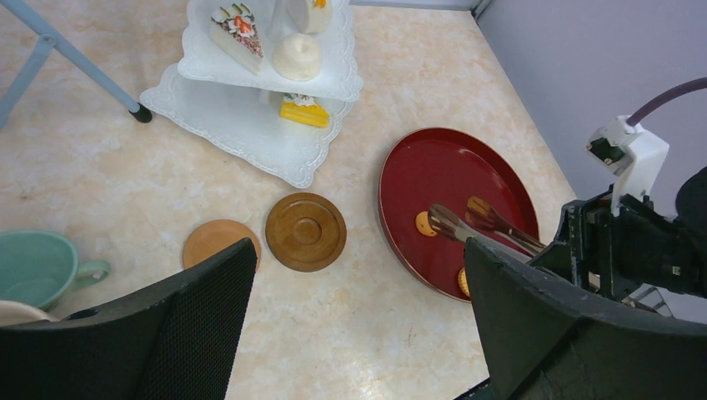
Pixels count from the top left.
Does the end effector have to travel left to line up with the teal cup at (42, 271)? (yes/no)
=> Yes.
Tell the distance of the fingers tips to the brown disc at (305, 227). Answer in cm. No need to be exact.
=> 35 cm.
The white tiered stand at (222, 102) — left of the gripper or not? (yes/no)
=> Yes.
What depth would a depth sensor at the camera report for the white tiered stand at (222, 102) (cm)? No need to be exact.
=> 52 cm.
With 21 cm more along my pointing direction, would I still be short of the teal cup at (42, 271)? (yes/no)
=> No.
